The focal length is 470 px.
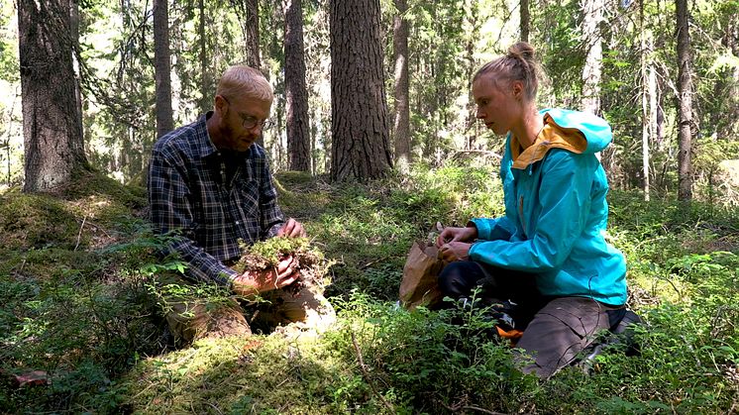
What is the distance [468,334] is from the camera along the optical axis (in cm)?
244

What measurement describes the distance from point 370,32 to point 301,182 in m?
2.87

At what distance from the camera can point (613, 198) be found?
281 inches

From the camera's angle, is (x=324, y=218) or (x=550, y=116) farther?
(x=324, y=218)

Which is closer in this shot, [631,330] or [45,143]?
[631,330]

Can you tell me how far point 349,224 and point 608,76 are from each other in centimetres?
833

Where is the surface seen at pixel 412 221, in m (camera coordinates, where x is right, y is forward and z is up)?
(0.55, 5.99, -0.18)

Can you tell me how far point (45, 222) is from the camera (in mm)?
5488

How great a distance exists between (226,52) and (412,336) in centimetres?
1966

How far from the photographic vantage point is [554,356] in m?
2.61

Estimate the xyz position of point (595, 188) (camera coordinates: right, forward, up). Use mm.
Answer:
(1390, 2893, 116)

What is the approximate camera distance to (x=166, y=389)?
8.00 feet

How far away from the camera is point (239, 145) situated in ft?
10.5

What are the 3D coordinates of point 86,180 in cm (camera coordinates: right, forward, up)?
(-379, 631, 36)

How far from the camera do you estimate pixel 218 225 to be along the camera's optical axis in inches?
130

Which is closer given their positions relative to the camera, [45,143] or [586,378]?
[586,378]

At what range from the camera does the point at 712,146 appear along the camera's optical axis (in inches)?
433

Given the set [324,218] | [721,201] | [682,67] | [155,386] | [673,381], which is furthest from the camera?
[721,201]

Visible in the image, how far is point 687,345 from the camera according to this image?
2344 mm

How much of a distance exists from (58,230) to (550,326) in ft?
17.8

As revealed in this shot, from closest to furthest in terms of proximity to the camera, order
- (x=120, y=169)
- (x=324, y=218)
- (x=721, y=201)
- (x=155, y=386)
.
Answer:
(x=155, y=386) → (x=324, y=218) → (x=721, y=201) → (x=120, y=169)

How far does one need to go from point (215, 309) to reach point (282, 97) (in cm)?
2334

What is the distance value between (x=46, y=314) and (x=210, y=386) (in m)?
1.27
